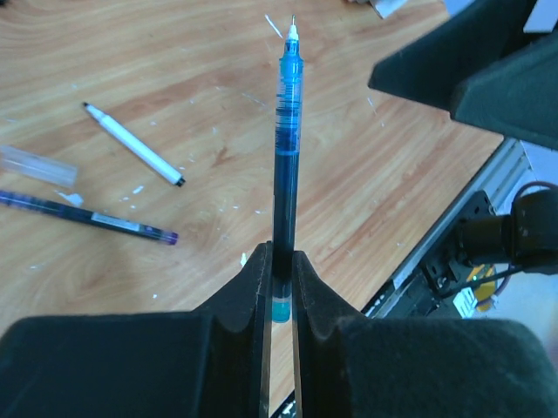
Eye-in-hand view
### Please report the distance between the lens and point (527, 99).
10.7 centimeters

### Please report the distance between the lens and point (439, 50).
17.4 centimeters

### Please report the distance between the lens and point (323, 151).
35.6 centimeters

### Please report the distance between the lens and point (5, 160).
20.5 centimeters

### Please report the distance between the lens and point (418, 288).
40.8 centimeters

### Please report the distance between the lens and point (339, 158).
36.8 centimeters

